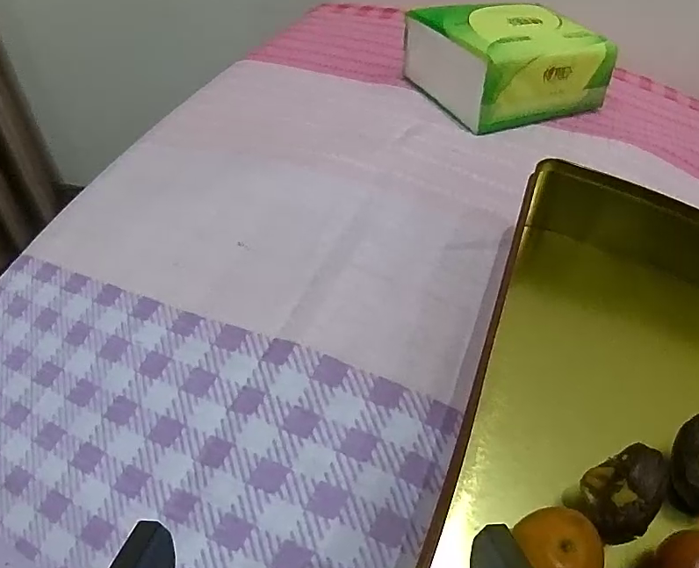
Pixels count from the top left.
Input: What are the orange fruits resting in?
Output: They are in the shiny gold tray, next to some dark, wrinkled round items.
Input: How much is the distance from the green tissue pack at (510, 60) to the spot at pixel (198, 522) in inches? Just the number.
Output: 12.3
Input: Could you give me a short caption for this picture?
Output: A table with a patterned cloth holds a shiny gold tray of fruit and a packet.
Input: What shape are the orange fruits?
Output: They look round.
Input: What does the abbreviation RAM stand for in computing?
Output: Random access memory
